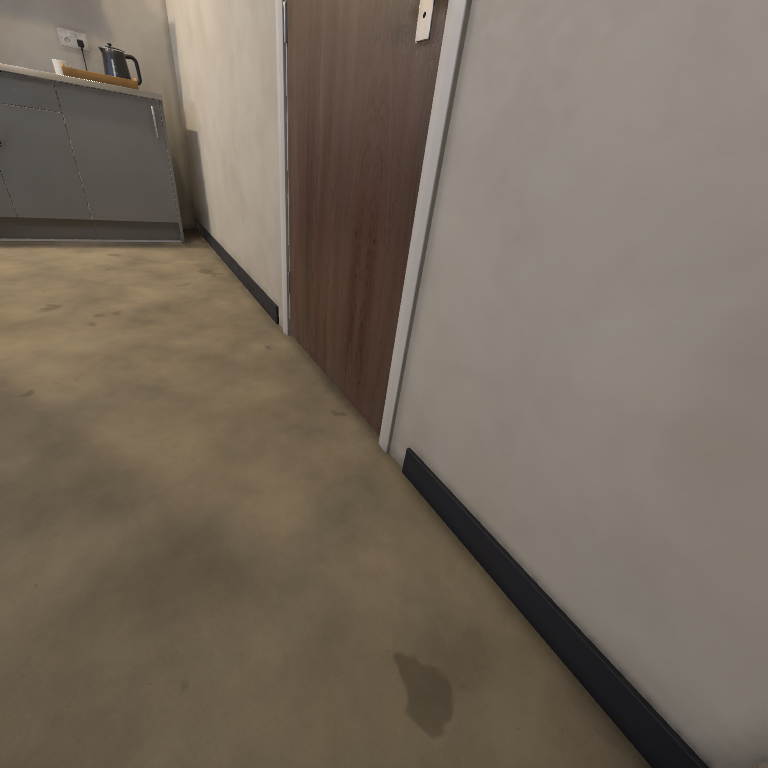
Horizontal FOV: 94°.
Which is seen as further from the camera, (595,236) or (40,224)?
(40,224)

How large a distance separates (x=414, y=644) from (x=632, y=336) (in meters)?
0.628

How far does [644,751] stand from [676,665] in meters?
0.184

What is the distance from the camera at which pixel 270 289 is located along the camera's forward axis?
1.740m

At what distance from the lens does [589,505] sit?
56.1 centimetres

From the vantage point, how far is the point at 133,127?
2.276 m

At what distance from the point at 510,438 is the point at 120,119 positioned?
3017 millimetres

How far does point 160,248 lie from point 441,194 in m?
2.615

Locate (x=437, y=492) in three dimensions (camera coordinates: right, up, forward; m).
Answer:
(0.132, -0.268, 0.878)

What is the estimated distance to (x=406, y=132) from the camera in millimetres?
748

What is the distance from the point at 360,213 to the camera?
95.4 cm

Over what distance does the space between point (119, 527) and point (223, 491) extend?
8.28 inches

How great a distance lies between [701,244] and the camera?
39.0 cm

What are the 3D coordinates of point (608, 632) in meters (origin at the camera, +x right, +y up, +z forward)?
(0.364, -0.403, 0.577)

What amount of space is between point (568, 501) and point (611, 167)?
49.0 centimetres

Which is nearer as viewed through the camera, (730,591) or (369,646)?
(730,591)

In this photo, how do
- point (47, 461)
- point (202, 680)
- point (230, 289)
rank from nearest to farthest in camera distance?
point (202, 680), point (47, 461), point (230, 289)

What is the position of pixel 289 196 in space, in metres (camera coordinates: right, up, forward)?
(-0.355, 0.704, 1.334)

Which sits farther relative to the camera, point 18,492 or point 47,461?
point 47,461

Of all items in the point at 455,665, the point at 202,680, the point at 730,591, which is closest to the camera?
the point at 730,591

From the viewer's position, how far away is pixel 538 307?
0.568 meters

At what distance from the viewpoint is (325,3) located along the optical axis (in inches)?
35.43

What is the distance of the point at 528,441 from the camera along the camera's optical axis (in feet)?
2.082
